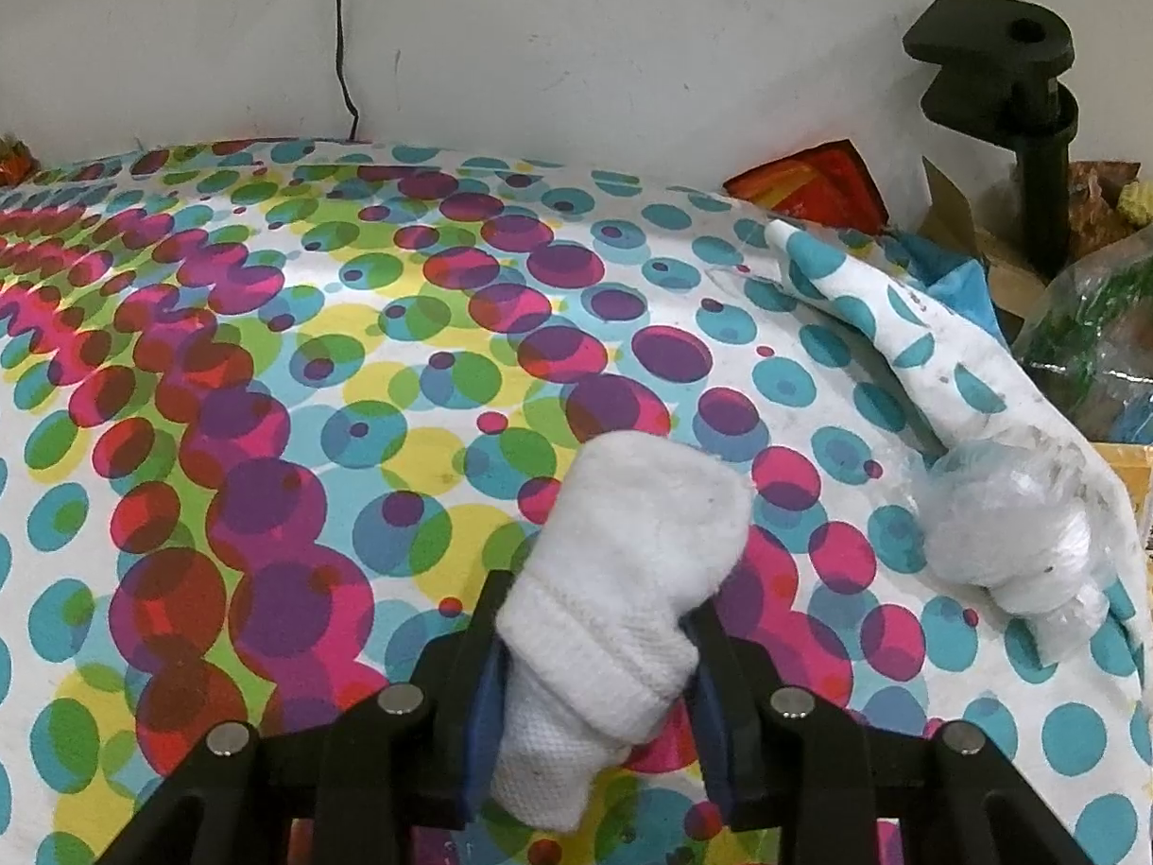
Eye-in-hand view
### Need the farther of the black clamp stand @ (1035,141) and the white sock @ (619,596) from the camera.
The black clamp stand is further.

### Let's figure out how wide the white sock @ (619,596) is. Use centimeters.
Approximately 3.3 centimeters.

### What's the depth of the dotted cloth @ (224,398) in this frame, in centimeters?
Estimated at 15.2 centimeters.

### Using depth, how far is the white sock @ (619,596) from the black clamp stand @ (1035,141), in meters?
I get 0.261 meters.

